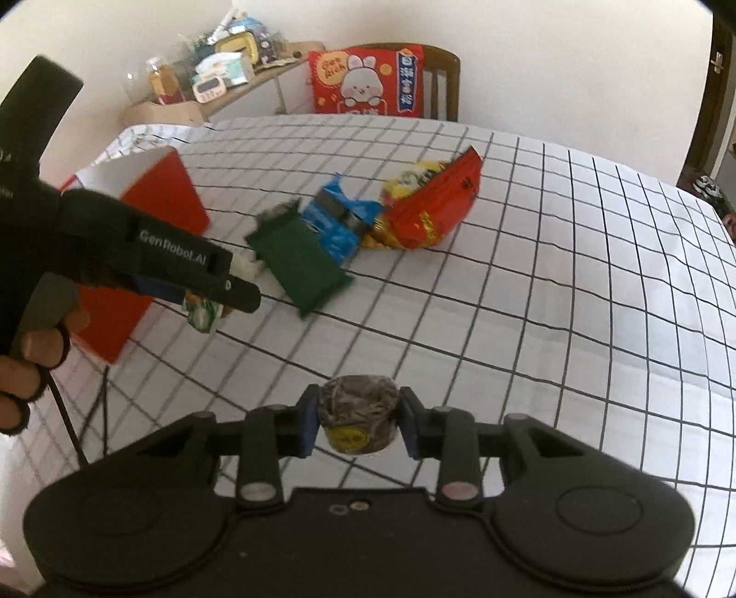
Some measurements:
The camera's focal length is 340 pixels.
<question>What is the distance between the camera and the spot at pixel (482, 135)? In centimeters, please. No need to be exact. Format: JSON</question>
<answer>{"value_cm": 42}</answer>
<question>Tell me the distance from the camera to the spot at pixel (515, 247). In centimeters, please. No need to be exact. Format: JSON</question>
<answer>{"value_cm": 28}</answer>
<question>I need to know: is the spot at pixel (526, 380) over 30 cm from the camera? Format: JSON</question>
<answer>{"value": false}</answer>
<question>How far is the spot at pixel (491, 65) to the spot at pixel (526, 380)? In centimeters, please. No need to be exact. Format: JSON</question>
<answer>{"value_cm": 102}</answer>
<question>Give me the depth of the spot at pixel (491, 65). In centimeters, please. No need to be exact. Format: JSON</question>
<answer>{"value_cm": 78}</answer>
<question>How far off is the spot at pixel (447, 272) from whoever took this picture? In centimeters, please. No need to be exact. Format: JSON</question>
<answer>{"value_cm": 28}</answer>
